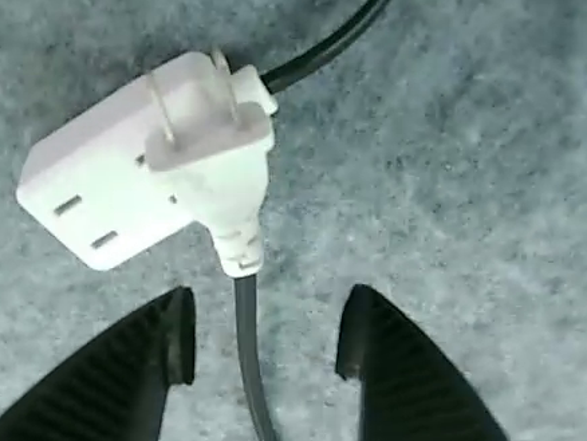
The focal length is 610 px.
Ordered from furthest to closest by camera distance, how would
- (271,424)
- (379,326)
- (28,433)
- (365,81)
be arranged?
(271,424) > (365,81) > (379,326) > (28,433)

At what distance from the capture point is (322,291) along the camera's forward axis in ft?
0.615

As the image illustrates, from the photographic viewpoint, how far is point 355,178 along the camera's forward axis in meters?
0.173

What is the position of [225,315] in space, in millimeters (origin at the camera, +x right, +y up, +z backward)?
(-21, -29, -184)

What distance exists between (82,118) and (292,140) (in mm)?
57

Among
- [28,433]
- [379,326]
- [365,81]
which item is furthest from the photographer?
[365,81]

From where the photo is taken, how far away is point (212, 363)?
0.192 metres

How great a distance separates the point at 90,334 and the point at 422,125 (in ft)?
0.370

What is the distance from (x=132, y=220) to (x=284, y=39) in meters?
0.059

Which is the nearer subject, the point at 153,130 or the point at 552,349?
the point at 153,130

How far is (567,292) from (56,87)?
0.166 metres

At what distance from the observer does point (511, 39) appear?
0.159 meters

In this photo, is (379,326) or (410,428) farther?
(379,326)

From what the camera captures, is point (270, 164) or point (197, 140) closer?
point (197, 140)

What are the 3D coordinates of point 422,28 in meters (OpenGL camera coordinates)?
(0.032, 0.048, -0.154)

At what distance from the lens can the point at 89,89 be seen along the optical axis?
0.146 m

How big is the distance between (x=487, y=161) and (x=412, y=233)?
29 mm

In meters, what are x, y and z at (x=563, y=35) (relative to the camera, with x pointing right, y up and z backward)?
(0.069, 0.048, -0.161)

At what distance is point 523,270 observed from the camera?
19.6 cm

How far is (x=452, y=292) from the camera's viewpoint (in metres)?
0.196

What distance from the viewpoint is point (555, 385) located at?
0.735ft

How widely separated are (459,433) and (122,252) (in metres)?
0.088

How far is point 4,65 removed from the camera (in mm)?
138
